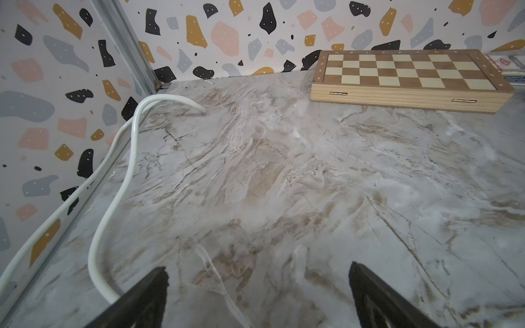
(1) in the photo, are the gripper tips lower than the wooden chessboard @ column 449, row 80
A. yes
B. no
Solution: A
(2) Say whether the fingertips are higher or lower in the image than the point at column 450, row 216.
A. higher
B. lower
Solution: B
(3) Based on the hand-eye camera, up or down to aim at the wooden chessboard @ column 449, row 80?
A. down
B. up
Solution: B
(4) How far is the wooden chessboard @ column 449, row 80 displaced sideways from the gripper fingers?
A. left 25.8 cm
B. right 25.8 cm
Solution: B
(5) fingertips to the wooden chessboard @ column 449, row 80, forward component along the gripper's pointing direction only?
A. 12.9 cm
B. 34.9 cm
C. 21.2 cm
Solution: C
